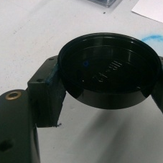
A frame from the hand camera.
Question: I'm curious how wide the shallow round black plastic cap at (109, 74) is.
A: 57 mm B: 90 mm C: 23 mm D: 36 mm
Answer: A: 57 mm

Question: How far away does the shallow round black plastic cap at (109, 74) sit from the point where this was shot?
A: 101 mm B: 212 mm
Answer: A: 101 mm

